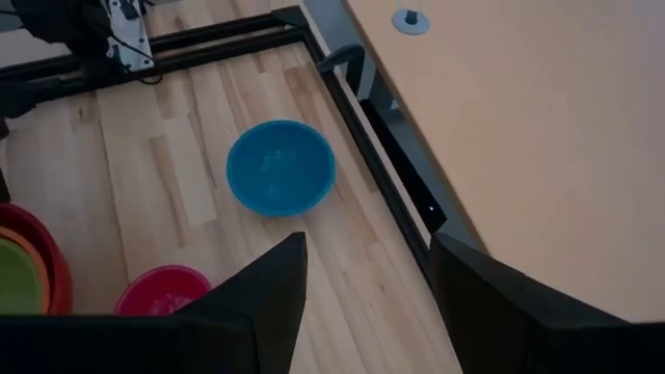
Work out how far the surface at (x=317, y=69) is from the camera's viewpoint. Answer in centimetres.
Approx. 64.4 centimetres.
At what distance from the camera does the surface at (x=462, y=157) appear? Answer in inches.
Approx. 21.5 inches.
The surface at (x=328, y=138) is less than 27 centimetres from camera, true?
No.
